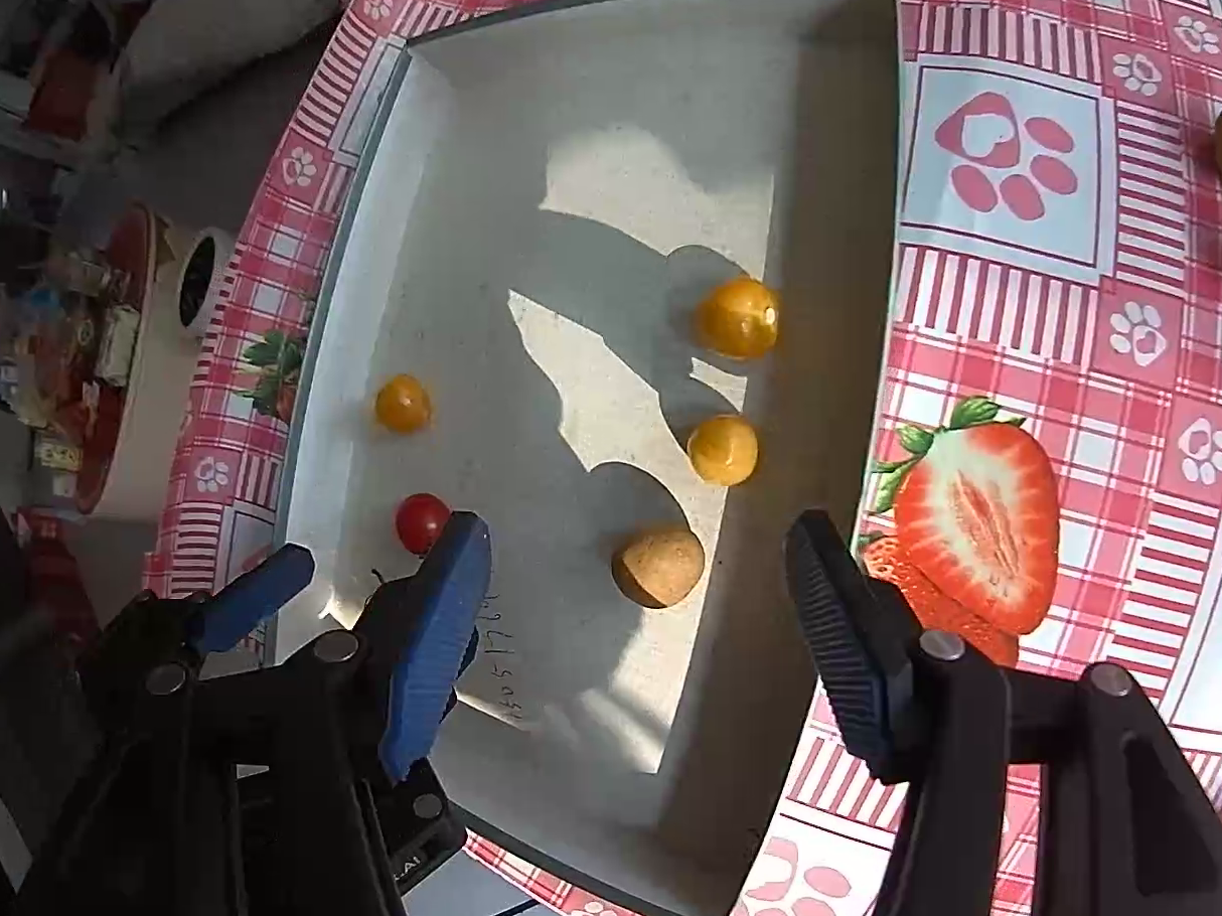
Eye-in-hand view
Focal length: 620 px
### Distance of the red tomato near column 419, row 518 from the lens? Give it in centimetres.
20 cm

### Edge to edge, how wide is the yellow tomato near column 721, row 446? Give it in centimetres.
2 cm

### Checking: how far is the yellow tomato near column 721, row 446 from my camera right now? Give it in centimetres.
16 cm

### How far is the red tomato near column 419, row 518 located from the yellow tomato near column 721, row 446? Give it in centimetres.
11 cm

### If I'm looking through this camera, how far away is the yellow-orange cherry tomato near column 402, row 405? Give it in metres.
0.22 m

